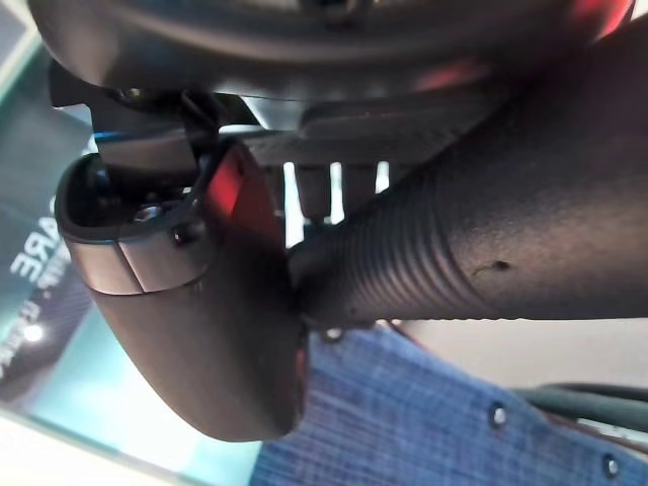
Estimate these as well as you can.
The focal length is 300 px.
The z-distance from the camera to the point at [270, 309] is 72 mm.
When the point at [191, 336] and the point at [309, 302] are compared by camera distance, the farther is the point at [309, 302].
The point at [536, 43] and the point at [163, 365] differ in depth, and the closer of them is the point at [536, 43].
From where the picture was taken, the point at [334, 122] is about 65 mm away.
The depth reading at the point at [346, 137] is 74 mm.
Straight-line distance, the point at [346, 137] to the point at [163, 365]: 67 mm.
